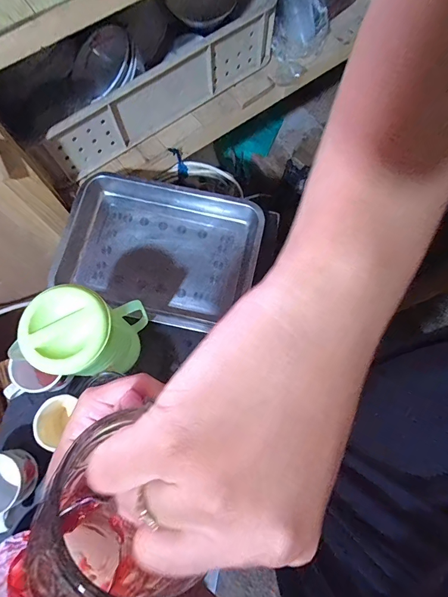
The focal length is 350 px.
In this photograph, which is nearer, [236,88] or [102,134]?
[102,134]

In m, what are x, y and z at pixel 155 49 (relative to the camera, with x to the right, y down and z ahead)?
(-0.166, -0.607, 0.853)

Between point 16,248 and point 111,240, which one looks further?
point 16,248

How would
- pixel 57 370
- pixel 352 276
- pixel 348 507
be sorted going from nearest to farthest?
pixel 352 276 < pixel 348 507 < pixel 57 370

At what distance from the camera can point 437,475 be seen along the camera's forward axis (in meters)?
0.197

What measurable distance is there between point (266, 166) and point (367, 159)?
4.068ft

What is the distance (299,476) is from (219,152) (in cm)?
135.5

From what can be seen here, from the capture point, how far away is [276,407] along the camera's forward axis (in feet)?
0.330

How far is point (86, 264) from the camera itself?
0.656m

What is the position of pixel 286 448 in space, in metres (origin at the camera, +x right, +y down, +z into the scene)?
(0.018, 0.043, 0.100)

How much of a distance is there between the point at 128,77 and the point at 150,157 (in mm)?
155

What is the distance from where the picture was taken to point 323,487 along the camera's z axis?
0.336 ft

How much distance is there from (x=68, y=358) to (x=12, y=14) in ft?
1.445

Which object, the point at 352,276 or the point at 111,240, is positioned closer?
the point at 352,276

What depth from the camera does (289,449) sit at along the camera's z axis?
0.100 metres

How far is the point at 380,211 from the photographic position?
10.6 cm

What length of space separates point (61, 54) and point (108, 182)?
0.333 m

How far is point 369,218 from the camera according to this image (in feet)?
0.346

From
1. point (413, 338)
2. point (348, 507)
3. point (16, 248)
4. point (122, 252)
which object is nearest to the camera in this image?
point (348, 507)

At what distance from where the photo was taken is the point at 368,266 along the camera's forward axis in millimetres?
104

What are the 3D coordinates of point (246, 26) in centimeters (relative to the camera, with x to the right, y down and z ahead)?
(4.8, -57.3, 73.7)

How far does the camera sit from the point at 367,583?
19.1 cm

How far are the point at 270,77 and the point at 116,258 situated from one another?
22.91 inches
